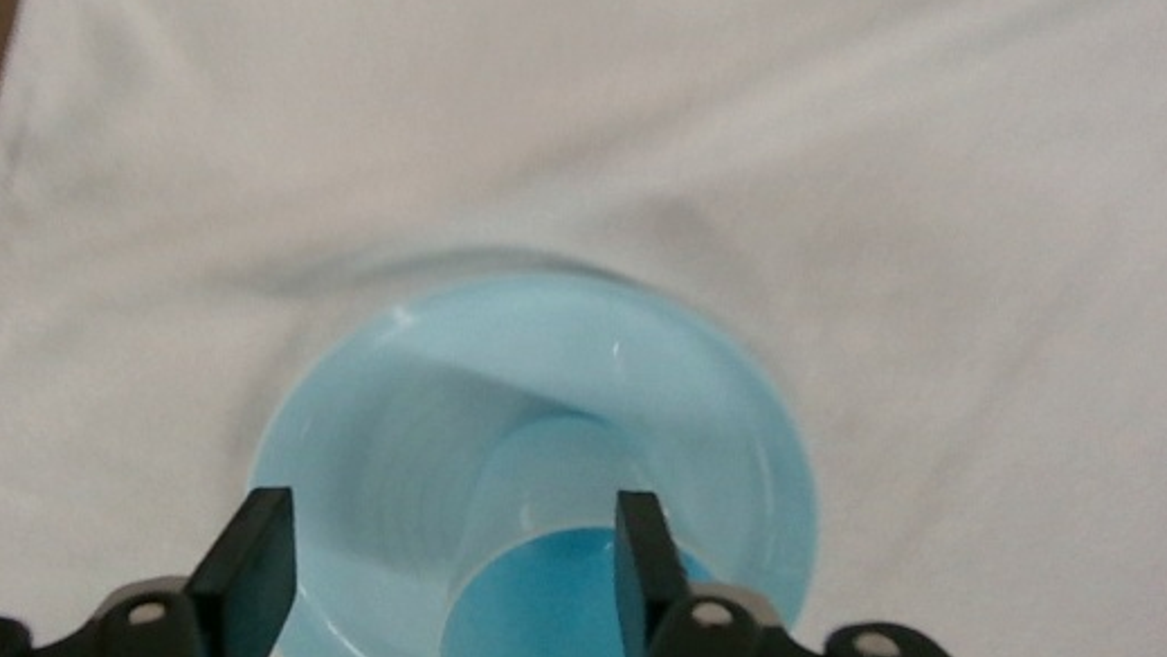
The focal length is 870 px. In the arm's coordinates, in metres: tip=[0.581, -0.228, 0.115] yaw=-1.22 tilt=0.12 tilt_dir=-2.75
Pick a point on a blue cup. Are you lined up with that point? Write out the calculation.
Blue cup: at (457, 448)
Spot straight below the gripper: (471, 364)
Offset right in the picture ~ -0.005 m
Offset up in the picture ~ -0.029 m
Picture right, in the arm's axes = (cos(yaw), sin(yaw)) = (cos(-1.22), sin(-1.22)) = (0.344, -0.939)
Picture up, in the arm's axes = (-sin(yaw), cos(yaw)) = (0.939, 0.344)
Move = offset right * picture right + offset up * picture up = -0.005 * (0.344, -0.939) + (-0.029) * (0.939, 0.344) = (-0.029, -0.005) m
Goal = tip + move = (0.581, -0.228) + (-0.029, -0.005) = (0.552, -0.233) m
Length of the move = sqrt((-0.029)**2 + (-0.005)**2) = 0.029 m
Lined up (within 0.02 m)? 0.029 >= 0.02, so no
